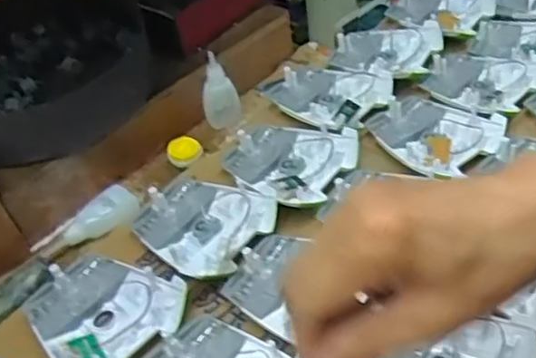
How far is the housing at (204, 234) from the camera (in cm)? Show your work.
Edge pixels: (131, 226), (275, 226)
Physical size: about 11.9 cm
Size in pixels = 275 - 131 = 144 px
Focal length: about 620 px
Depth = focal length * physical size / size in pixels = 620 * 11.9 / 144 = 51.2 cm
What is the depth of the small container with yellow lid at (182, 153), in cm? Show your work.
Edge pixels: (169, 160), (197, 140)
Physical size: about 3.3 cm
Size in pixels = sqrt((197 - 169)^2 + (160 - 140)^2) = 34 px
Depth = focal length * physical size / size in pixels = 620 * 3.3 / 34 = 60.2 cm
